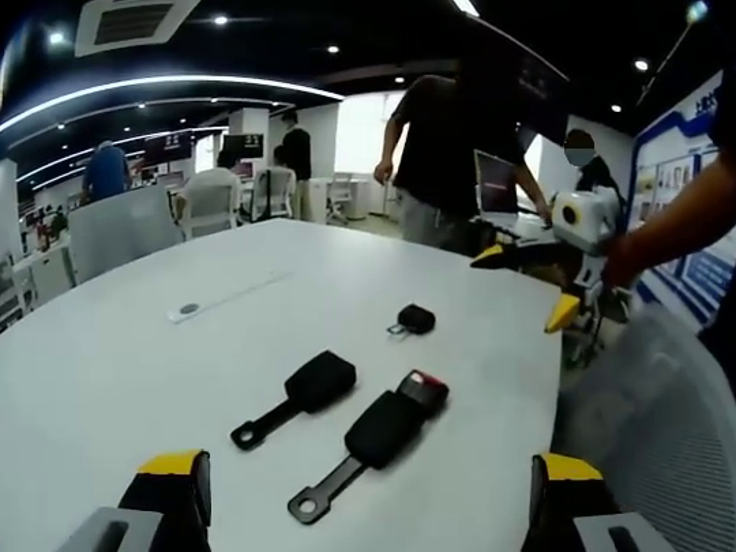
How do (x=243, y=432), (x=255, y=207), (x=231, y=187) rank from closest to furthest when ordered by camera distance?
(x=243, y=432), (x=231, y=187), (x=255, y=207)

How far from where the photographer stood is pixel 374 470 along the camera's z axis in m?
0.21

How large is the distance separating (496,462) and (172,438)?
1.098ft

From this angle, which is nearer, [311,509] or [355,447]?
[311,509]

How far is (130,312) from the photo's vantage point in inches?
17.27

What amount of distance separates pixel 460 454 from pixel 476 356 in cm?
17.4

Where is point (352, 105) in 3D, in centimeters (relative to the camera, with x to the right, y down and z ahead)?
(-29.7, -346.9, 509.4)

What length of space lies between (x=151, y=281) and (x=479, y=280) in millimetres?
817

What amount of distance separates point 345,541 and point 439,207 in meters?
1.09

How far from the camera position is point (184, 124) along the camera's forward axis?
5101mm

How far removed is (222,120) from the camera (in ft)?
17.51

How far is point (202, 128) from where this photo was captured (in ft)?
17.62

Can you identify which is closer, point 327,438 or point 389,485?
point 389,485

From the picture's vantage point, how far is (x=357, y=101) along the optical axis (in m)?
5.00

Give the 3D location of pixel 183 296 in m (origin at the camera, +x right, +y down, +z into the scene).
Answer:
(-0.384, 0.030, 0.512)

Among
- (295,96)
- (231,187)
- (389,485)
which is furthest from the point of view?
(295,96)

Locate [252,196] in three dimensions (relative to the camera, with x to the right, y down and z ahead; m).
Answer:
(-1.192, -0.860, 2.787)

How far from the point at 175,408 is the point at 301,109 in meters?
6.85

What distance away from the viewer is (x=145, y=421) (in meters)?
0.22

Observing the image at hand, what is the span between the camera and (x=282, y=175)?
290.4 cm

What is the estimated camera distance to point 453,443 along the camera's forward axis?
24.2 centimetres

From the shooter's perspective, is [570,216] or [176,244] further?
[176,244]

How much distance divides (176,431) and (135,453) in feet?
0.19
